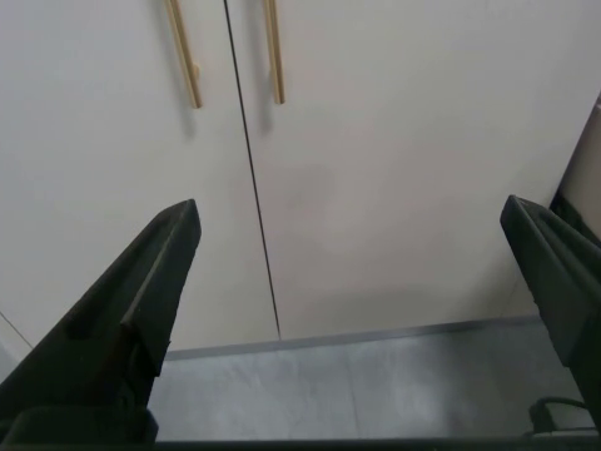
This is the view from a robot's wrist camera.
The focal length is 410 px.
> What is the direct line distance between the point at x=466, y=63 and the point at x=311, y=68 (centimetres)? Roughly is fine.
16
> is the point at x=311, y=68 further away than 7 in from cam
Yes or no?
yes
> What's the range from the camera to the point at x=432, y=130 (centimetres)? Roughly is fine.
46
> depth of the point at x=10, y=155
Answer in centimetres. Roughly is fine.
42
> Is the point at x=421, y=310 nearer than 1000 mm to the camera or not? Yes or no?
yes
